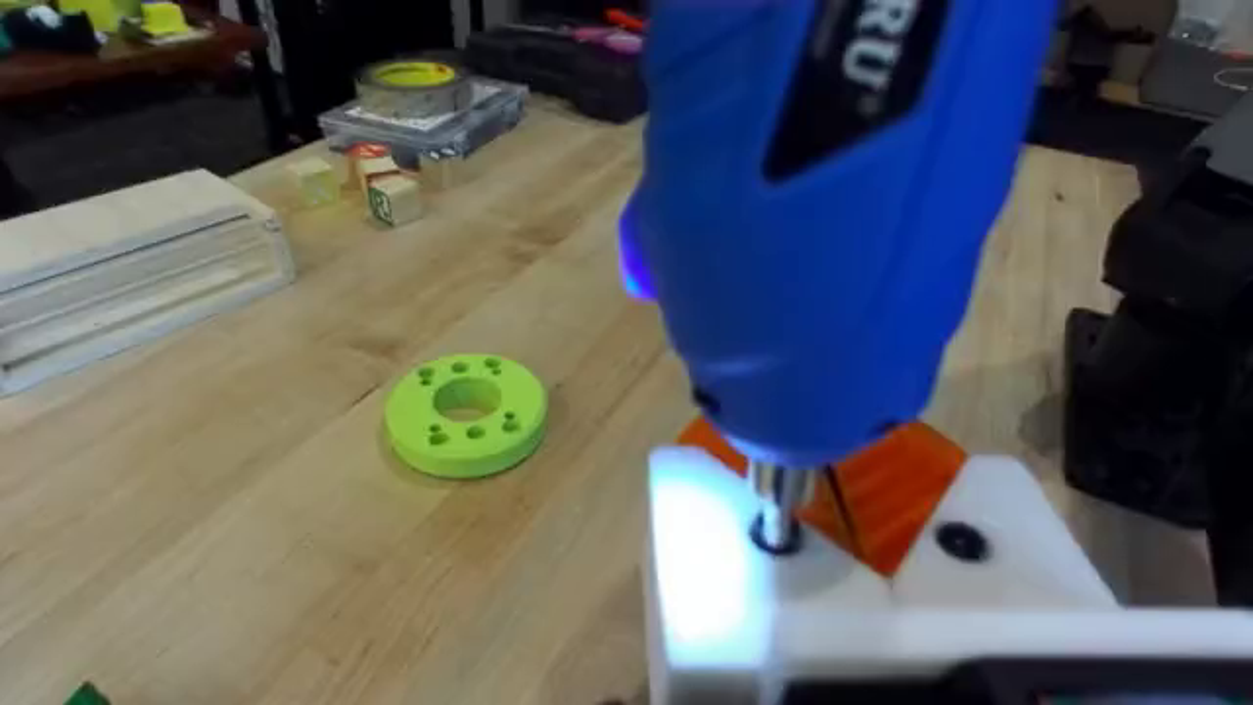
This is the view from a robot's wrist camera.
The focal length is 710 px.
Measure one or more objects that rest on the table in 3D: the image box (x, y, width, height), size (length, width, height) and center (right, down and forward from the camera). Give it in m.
green plastic ring: [384, 354, 162, 124]; [0.085, 0.081, 0.021]; [-0.087, 0.037, 0.396] m

